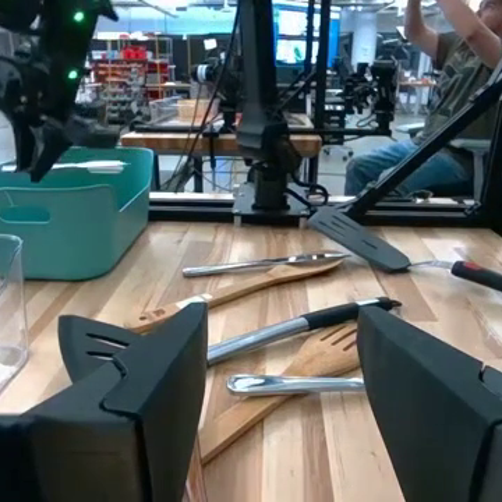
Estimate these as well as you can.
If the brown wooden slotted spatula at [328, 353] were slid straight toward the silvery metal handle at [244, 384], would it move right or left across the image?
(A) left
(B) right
(A)
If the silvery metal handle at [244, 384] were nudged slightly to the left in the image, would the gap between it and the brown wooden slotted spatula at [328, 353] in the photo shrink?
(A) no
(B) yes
(A)
